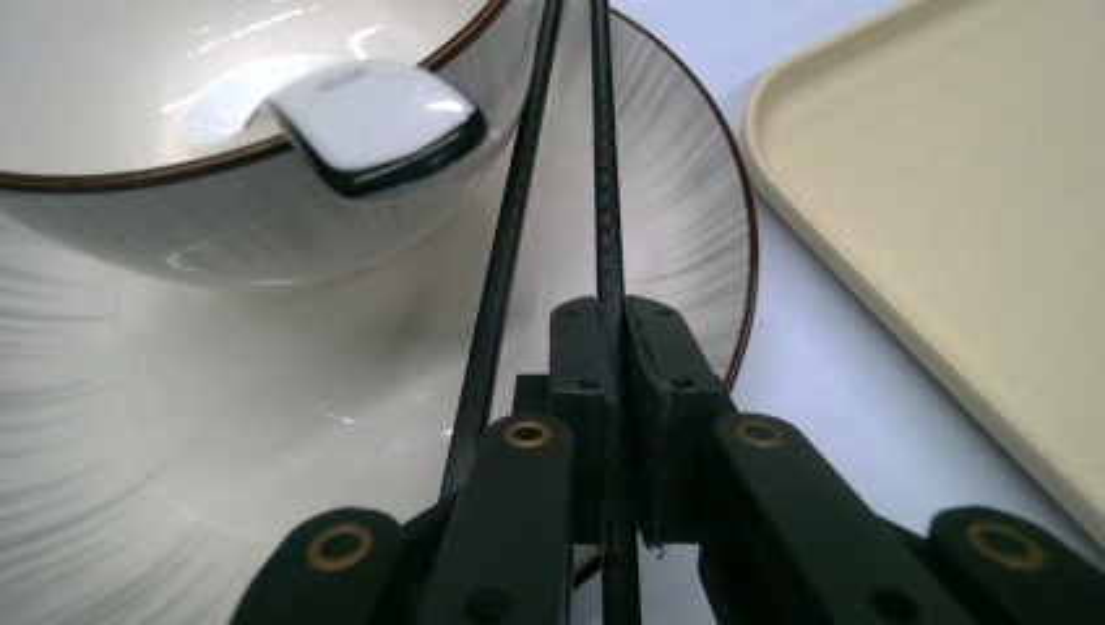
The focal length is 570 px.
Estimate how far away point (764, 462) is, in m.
0.06
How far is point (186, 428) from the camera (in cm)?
12.7
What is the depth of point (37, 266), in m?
0.14
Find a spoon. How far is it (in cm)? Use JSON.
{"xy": [371, 123], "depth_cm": 5.8}
